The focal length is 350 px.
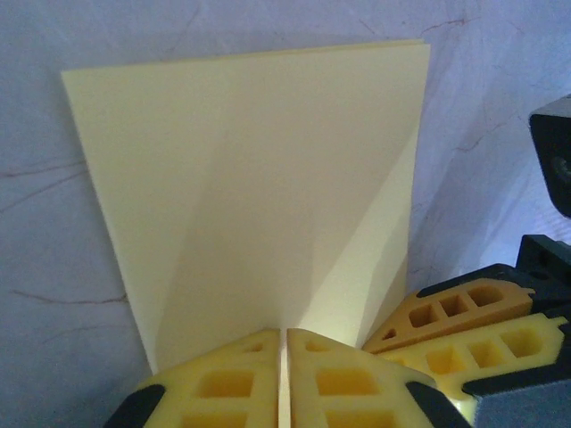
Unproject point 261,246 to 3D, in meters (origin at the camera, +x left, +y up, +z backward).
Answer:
(0.004, -0.007, -0.080)

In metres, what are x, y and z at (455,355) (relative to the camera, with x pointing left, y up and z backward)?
(-0.056, -0.045, -0.111)

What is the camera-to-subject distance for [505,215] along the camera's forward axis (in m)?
0.210

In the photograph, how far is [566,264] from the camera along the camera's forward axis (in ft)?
0.424

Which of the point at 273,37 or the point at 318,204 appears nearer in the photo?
the point at 273,37

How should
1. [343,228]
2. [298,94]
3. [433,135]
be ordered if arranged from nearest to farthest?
[298,94] → [343,228] → [433,135]

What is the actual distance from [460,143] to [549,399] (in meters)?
0.091

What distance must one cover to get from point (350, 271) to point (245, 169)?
0.054m

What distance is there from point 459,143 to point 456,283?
2.20 inches

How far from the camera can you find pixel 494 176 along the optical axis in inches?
7.02

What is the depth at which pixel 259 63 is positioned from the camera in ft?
0.219

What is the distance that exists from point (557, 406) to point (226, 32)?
0.123m

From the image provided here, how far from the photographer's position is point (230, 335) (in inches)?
3.23

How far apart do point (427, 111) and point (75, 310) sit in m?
0.113

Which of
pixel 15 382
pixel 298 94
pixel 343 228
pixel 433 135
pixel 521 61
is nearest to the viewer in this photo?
pixel 15 382

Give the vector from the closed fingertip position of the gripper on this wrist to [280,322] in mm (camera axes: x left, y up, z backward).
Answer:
(1, 7, 0)

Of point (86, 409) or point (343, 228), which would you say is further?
point (343, 228)

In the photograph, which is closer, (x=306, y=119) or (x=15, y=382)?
(x=15, y=382)

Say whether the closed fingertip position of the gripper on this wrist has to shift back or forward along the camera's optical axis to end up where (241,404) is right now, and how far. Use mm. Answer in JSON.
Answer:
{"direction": "back", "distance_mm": 34}

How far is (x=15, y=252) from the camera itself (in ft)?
0.163

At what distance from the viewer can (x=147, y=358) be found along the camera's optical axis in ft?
0.227

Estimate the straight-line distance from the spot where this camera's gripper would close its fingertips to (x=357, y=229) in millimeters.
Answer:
40

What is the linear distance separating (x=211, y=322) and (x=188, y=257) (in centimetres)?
1.8

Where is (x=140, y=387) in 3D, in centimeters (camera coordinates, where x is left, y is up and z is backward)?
(2.6, -3.2, -6.5)

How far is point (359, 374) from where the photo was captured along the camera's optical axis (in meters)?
0.071

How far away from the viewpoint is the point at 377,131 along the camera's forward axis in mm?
99

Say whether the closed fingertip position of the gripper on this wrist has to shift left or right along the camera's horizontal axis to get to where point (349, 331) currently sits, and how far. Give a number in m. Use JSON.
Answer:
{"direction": "right", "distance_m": 0.023}
